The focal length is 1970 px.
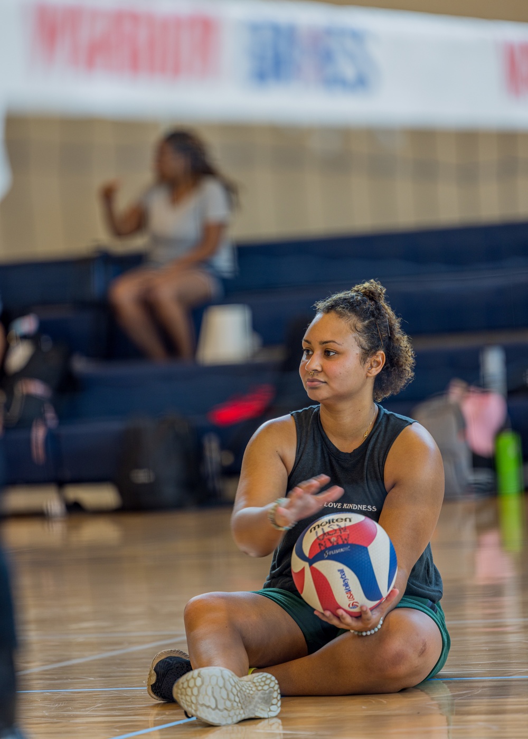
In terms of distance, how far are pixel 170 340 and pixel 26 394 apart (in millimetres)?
1121

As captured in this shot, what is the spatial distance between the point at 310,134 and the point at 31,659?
9769 millimetres

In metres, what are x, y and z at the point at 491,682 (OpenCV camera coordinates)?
(0.39, 0.54, 3.41)

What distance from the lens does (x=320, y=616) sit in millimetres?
3170

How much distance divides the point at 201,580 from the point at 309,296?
521 centimetres

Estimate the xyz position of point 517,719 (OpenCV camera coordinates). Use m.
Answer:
(0.38, 0.52, 2.93)

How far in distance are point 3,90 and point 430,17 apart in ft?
10.7

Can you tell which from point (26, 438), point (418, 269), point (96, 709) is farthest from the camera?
point (418, 269)

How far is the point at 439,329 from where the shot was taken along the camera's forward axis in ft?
36.9

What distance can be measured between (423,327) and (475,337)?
15.1 inches

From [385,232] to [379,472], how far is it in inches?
341

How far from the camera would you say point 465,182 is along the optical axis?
13828 mm

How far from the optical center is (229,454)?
31.9ft

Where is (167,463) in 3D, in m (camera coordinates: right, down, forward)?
(-0.47, 0.45, 9.48)

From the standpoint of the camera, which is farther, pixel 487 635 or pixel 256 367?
pixel 256 367

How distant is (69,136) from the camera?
46.6ft

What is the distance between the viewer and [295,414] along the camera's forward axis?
366cm

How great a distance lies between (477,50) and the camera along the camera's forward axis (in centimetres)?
1277

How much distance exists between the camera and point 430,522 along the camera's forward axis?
333 cm

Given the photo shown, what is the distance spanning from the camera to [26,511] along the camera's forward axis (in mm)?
10344

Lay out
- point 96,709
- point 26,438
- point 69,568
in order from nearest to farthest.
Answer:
point 96,709
point 69,568
point 26,438

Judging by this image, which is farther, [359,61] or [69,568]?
[359,61]

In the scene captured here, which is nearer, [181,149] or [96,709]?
[96,709]
